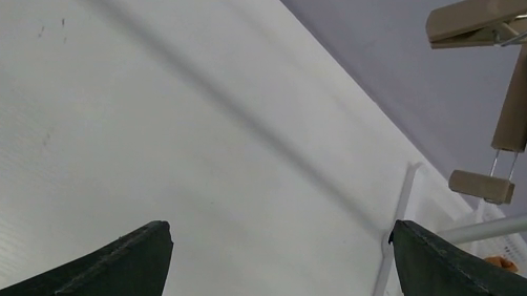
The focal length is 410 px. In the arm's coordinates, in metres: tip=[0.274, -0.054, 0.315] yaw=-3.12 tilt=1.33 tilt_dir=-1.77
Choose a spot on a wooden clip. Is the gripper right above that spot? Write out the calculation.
Wooden clip: at (468, 23)
Going straight down, the gripper lands at: (66, 293)
Offset right in the image: about 0.088 m
Offset up in the image: about 0.115 m
Image right, in the arm's axes = (cos(yaw), sin(yaw)) = (cos(-3.12), sin(-3.12)) = (-1.000, -0.022)
Image up, in the arm's axes = (-sin(yaw), cos(yaw)) = (0.022, -1.000)
Move = offset right * image right + offset up * image up = 0.088 * (-1.000, -0.022) + 0.115 * (0.022, -1.000) = (-0.085, -0.117) m
Goal = tip + move = (0.274, -0.054) + (-0.085, -0.117) = (0.189, -0.171) m
Length of the move = sqrt((-0.085)^2 + (-0.117)^2) = 0.145 m
Lined up (within 0.02 m)? 0.145 >= 0.02, so no
